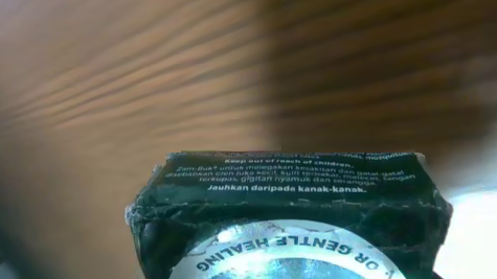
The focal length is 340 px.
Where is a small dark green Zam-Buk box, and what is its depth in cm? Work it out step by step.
Position in the image: (287, 211)
Edge pixels: (138, 256), (435, 256)
Apparent size = 435 − 138 = 297 px
Actual size ≈ 5.5 cm
Depth = focal length × actual size ÷ apparent size = 340 × 5.5 ÷ 297 = 6.3 cm
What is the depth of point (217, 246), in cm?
6.2
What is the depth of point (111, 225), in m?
0.23
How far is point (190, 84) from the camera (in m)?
0.13
